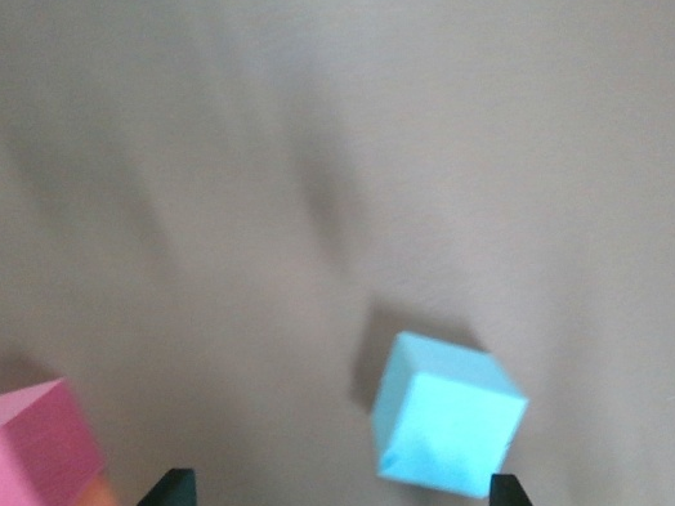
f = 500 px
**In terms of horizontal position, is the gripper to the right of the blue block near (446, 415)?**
nope

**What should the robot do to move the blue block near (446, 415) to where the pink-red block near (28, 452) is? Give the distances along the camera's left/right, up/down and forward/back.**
left: 207 millimeters / down: 22 millimeters / forward: 12 millimeters

